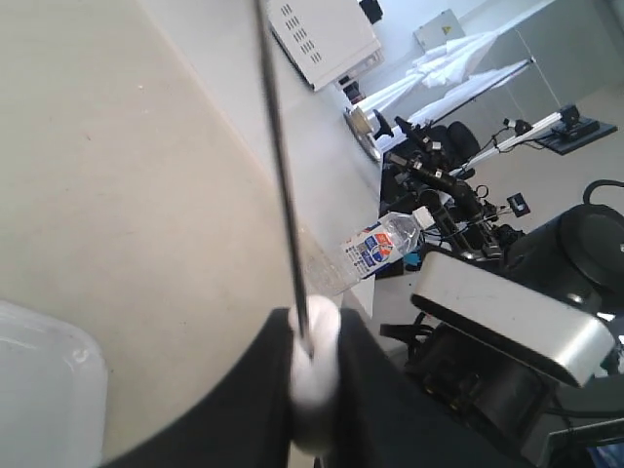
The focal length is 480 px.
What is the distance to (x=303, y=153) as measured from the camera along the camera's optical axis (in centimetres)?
107.8

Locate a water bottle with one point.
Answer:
[375, 249]

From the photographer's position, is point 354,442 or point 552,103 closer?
point 354,442

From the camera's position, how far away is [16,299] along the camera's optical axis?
310 millimetres

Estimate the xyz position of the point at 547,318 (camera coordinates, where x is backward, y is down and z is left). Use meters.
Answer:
(-0.256, 0.056, -0.125)

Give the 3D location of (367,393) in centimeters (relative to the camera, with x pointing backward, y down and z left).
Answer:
(-7.8, 2.9, -0.9)

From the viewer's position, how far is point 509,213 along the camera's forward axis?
519.7 centimetres

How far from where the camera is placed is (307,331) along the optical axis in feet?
0.338

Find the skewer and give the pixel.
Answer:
[284,166]

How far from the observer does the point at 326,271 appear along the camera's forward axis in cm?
73.3

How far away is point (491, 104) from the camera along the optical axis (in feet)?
17.131

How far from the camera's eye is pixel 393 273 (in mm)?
1687

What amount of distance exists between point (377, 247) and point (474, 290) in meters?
0.406

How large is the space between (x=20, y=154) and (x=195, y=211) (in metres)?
0.202

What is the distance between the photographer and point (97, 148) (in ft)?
1.529

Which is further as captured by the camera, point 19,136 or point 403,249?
point 403,249

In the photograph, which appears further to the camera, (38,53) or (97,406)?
(38,53)

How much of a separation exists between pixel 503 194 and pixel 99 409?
5321 millimetres

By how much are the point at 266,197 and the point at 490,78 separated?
334.9 centimetres
